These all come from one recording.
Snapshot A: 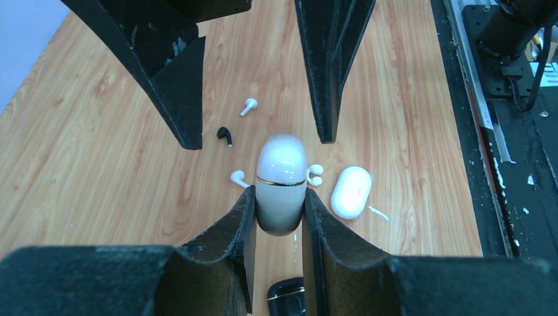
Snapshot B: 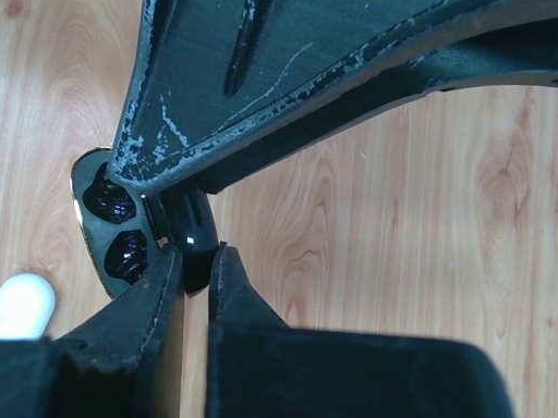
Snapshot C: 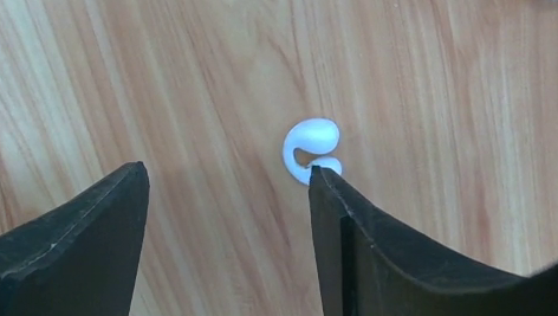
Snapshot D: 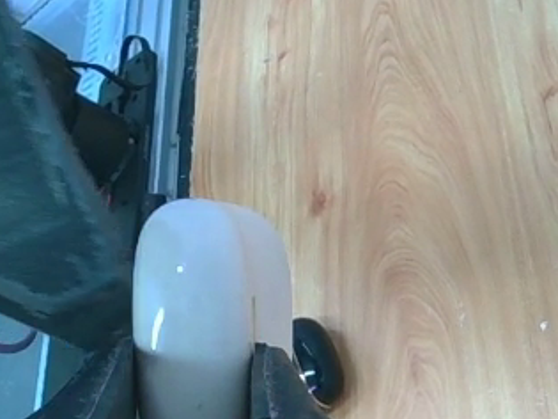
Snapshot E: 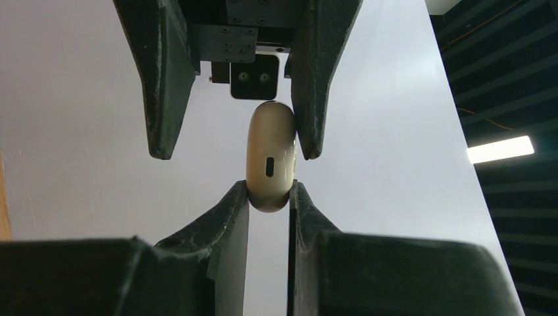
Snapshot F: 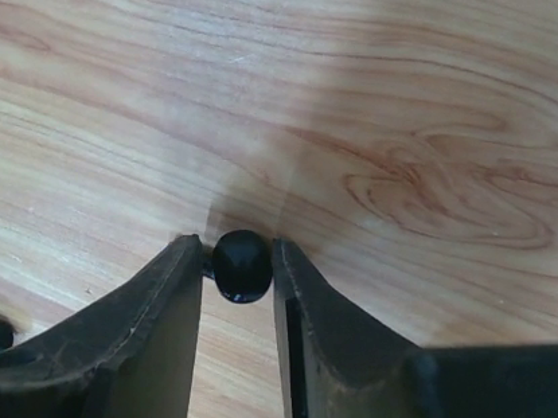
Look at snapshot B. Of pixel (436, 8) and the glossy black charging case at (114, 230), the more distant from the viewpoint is the glossy black charging case at (114, 230).
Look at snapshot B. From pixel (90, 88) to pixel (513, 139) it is 0.379 metres.
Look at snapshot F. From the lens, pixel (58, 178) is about 0.161 metres away.
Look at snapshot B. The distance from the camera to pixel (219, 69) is 0.096 metres.
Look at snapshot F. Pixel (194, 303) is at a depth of 0.144 metres.
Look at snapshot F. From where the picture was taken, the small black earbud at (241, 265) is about 0.146 metres away.
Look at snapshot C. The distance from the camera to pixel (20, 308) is 0.072 metres.
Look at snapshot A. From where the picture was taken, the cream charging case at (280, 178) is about 0.115 metres away.
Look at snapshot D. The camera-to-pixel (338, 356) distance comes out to 0.407 metres.
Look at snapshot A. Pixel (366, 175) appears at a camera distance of 0.344 metres.
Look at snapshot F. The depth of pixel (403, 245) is 0.139 metres.
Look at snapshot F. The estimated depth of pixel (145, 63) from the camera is 0.133 metres.
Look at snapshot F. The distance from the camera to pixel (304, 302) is 0.098 metres.
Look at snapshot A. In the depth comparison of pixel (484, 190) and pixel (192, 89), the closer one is pixel (192, 89).
